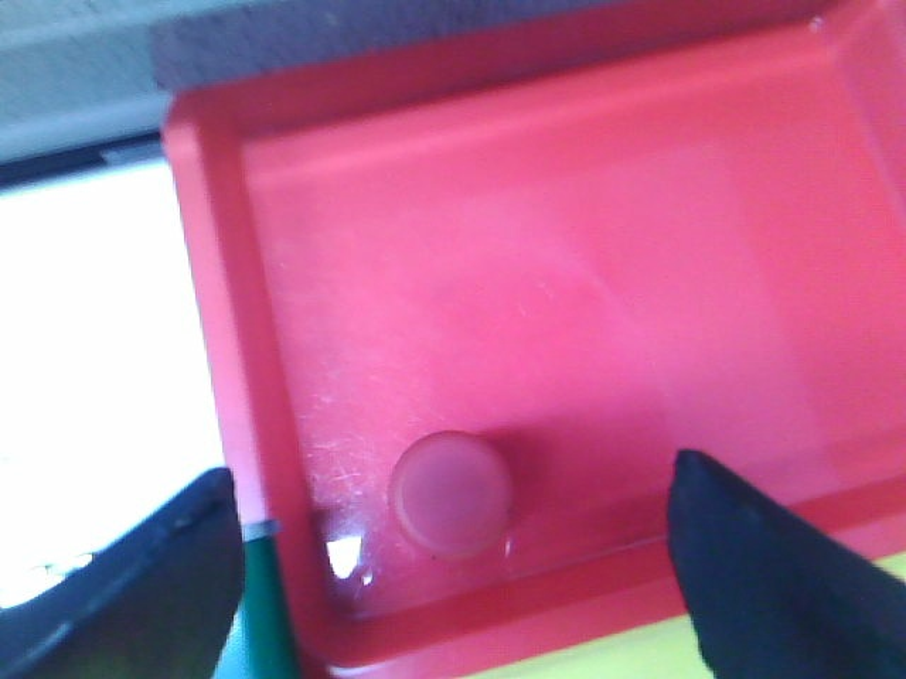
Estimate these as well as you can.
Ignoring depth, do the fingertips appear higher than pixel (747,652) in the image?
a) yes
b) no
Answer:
a
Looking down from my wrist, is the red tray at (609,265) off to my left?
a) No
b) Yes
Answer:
a
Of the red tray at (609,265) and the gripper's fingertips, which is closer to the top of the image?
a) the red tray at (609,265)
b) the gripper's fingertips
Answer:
a
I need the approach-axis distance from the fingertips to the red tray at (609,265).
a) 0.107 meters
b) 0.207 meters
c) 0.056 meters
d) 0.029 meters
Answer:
b
